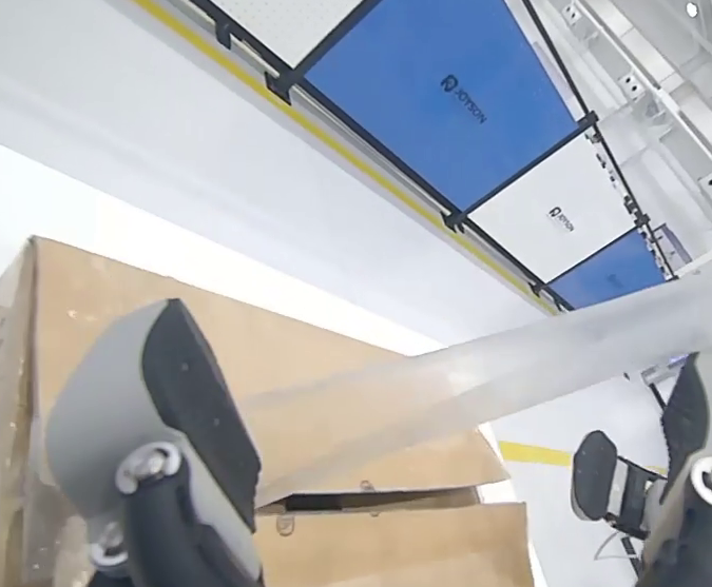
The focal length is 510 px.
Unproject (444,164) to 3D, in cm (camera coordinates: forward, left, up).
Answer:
(298.4, -52.7, 76.8)

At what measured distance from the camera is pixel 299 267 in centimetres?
186.5

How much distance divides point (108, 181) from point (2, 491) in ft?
4.618

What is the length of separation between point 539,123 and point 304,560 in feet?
9.896

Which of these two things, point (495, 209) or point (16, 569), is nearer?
point (16, 569)

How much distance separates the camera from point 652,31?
660.0 centimetres

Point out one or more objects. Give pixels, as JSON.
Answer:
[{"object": "clear tape strip", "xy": [707, 306]}]

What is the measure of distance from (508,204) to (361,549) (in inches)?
131.21

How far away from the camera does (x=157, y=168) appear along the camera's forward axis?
1600mm

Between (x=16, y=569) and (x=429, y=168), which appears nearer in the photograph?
(x=16, y=569)

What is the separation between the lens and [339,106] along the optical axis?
102.21 inches

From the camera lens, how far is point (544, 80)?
2.586m

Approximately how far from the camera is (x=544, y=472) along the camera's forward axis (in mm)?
2501

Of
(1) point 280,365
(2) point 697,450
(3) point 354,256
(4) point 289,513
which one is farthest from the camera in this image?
(3) point 354,256

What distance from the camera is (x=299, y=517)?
0.220 metres

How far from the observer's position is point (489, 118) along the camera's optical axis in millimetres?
2748

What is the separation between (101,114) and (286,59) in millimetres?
1070

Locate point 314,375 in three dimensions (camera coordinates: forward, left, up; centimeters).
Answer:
(30.4, 2.3, -4.9)
